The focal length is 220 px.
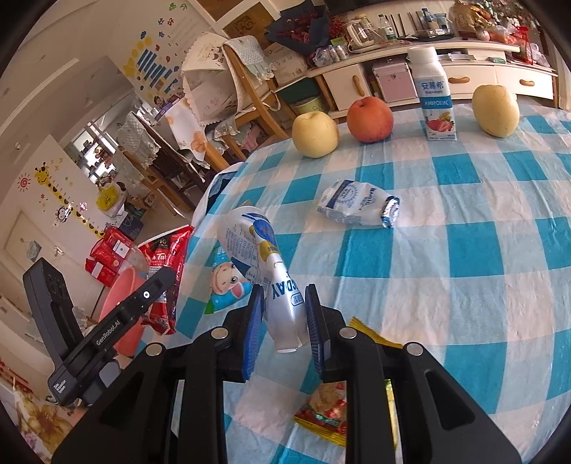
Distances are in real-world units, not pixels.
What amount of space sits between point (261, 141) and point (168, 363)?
198.5 cm

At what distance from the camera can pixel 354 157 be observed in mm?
310

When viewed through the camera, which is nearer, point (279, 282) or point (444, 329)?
point (279, 282)

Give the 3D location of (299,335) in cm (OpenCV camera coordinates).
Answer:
(0.6, 4.8, 10.0)

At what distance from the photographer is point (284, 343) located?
103mm

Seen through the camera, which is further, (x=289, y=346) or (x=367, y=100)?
(x=367, y=100)

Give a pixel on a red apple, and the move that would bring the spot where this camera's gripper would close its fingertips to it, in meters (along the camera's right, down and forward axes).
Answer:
(371, 120), offset (0.122, -0.206, 0.142)

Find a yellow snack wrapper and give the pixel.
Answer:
[332,407]

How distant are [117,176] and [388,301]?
4.074 m

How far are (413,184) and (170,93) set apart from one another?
2680 mm

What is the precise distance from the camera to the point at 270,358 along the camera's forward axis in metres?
0.186

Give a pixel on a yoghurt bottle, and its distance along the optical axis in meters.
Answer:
[434, 95], 0.187 meters

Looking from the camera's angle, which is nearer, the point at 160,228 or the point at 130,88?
the point at 160,228

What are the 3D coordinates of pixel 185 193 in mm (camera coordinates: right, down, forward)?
(-847, -357, 1665)

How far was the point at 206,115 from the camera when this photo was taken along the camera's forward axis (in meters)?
1.270

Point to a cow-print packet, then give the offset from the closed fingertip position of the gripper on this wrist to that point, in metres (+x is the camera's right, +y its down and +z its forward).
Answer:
(225, 289), offset (-0.073, 0.025, 0.113)

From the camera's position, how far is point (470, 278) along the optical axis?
132mm

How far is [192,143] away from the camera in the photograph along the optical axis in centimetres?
125.4

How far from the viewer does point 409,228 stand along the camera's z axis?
193 millimetres

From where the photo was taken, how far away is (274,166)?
16.73 inches

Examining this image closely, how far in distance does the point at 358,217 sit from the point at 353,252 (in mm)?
35
